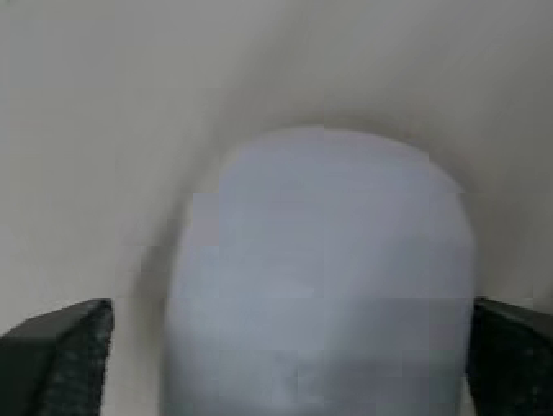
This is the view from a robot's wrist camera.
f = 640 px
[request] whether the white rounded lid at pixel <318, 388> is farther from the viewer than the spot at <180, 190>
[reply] no
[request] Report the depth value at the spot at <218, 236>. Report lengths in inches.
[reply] 3.3 in
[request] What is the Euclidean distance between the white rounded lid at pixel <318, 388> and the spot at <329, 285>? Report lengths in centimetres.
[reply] 1.3 cm
